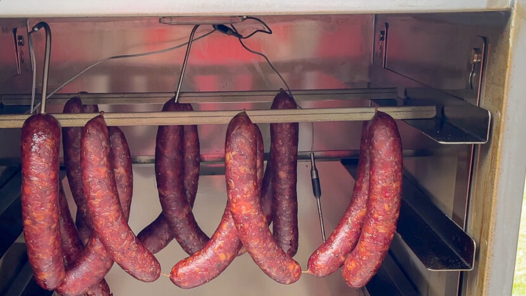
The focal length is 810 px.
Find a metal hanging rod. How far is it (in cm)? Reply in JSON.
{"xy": [204, 115], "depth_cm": 70.4}
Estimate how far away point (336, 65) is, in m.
0.950
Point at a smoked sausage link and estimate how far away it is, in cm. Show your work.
Position in the image: (95, 250)
Edges: (82, 293), (122, 131)
Size in pixels = √((122 - 82)² + (293 - 131)²) = 167 px
Real size ≈ 15.6 cm
Depth = focal length · real size / size in pixels = 810 · 15.6 / 167 = 75.7 cm
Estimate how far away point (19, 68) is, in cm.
93.1
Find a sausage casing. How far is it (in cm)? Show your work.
Position in the image: (42, 198)
Edges: (38, 114), (45, 289)
Size in pixels = √((45 - 38)² + (289 - 114)²) = 175 px
Real size ≈ 14.9 cm
Depth = focal length · real size / size in pixels = 810 · 14.9 / 175 = 69.0 cm
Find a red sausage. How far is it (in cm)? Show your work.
Position in the image: (378, 202)
Edges: (361, 286), (391, 118)
Size in pixels = √((391 - 361)² + (286 - 118)²) = 171 px
Real size ≈ 14.9 cm
Depth = focal length · real size / size in pixels = 810 · 14.9 / 171 = 70.6 cm
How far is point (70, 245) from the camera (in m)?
0.796
